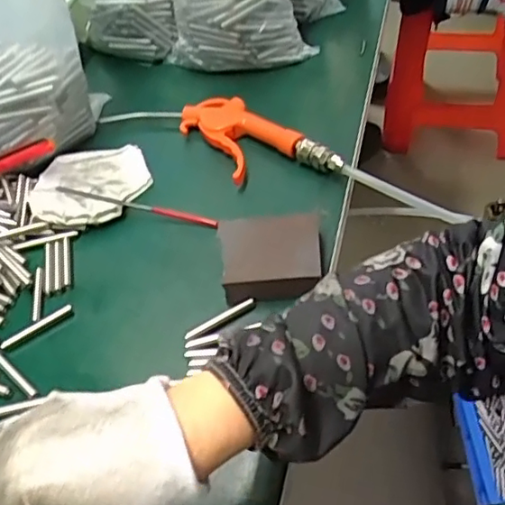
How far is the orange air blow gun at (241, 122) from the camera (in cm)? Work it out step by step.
Edges: (210, 98), (342, 173)
Actual span ≈ 14.4 cm
Span in pixels = √((342 − 210)² + (173 − 98)²) = 152 px
Focal length ≈ 600 px
Depth = focal length × actual span / span in pixels = 600 × 14.4 / 152 = 56.8 cm
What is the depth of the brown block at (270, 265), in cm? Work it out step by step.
Edges: (222, 262), (321, 252)
Actual span ≈ 7.8 cm
Span in pixels = √((321 − 222)² + (262 − 252)²) = 100 px
Depth = focal length × actual span / span in pixels = 600 × 7.8 / 100 = 46.8 cm
